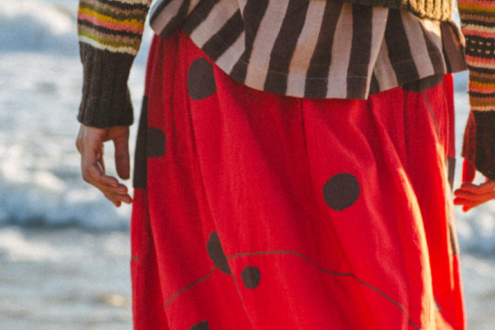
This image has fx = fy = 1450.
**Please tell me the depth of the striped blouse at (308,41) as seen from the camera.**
about 168.9 centimetres

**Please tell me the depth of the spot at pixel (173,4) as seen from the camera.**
about 177.2 centimetres

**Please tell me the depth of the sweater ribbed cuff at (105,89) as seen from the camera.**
about 178.2 centimetres

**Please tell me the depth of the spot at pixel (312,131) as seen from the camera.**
about 170.3 centimetres

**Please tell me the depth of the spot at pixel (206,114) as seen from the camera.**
about 174.7 centimetres

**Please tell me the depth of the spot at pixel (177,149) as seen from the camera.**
about 180.2 centimetres

